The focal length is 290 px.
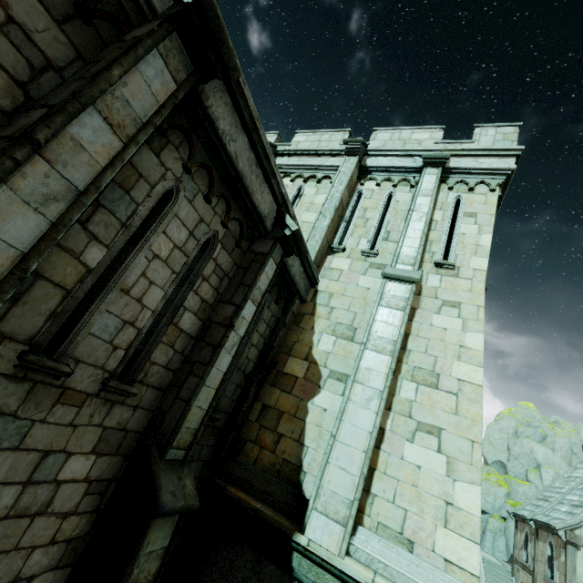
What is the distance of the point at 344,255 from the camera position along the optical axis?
8531 mm

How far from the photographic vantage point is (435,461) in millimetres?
5246

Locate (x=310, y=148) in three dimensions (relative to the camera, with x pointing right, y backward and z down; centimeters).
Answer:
(71, -1102, -539)

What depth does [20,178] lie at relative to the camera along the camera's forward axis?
6.86 ft

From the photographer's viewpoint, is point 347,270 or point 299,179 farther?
point 299,179

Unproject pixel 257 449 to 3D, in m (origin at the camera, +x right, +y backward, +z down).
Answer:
(-0.72, -6.11, 3.31)

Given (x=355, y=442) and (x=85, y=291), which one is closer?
(x=85, y=291)

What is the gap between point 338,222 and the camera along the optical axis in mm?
9250

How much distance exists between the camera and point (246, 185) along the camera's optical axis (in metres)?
4.68

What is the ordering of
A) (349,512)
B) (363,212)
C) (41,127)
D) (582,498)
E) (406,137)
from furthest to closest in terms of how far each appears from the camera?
(582,498)
(406,137)
(363,212)
(349,512)
(41,127)

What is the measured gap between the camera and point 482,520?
96.2ft

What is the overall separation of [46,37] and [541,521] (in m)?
30.5

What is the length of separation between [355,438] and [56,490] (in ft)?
14.2

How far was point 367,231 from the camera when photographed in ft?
28.7

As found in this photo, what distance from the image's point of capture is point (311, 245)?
27.3ft

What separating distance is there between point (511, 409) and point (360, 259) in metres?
43.4

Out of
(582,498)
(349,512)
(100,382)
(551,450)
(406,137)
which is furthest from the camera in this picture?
(551,450)

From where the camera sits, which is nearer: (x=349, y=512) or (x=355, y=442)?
(x=349, y=512)

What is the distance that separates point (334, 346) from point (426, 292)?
264 centimetres

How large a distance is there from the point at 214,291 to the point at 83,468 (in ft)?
9.21

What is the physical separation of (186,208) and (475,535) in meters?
6.64

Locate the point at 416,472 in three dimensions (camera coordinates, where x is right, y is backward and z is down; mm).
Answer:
(2244, -5223, 3240)

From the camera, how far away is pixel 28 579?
10.0ft
